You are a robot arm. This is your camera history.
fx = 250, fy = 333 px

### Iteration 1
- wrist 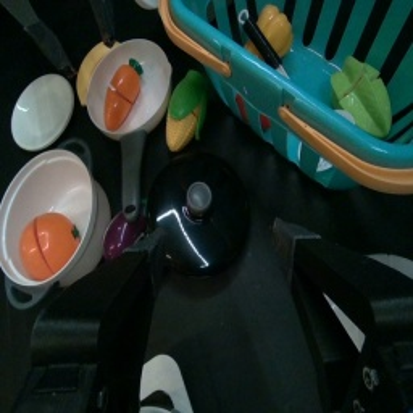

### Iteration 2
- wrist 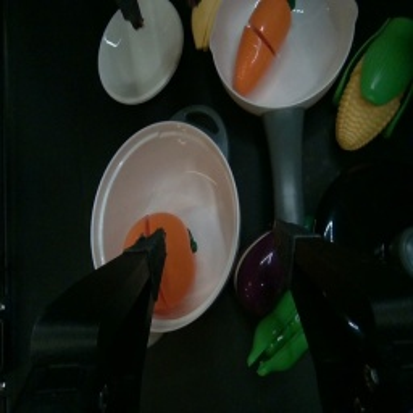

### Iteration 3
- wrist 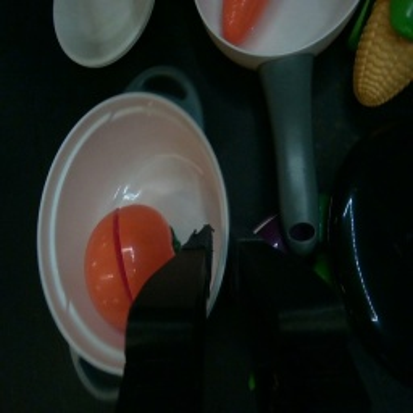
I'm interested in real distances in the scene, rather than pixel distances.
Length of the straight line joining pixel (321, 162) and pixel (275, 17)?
~0.087 m

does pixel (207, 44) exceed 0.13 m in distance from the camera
Yes

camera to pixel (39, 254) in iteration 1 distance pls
About 0.266 m from the camera.

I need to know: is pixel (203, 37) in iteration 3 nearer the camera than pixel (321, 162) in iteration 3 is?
No

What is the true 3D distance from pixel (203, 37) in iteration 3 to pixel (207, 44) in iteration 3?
approx 0.006 m

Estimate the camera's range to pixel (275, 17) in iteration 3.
It's about 0.183 m away.

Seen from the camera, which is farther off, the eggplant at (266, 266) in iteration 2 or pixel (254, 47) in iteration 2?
Pixel (254, 47) in iteration 2 lies farther out.

